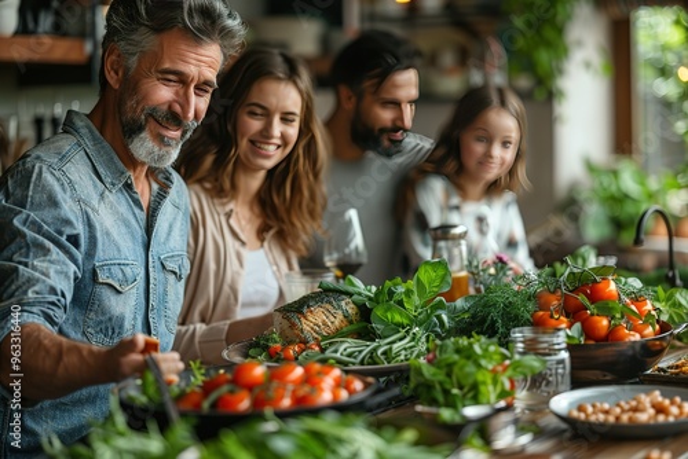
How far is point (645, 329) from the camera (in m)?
2.12
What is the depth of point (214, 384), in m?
1.68
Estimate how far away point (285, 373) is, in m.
1.67
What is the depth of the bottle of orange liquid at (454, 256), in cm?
266.2
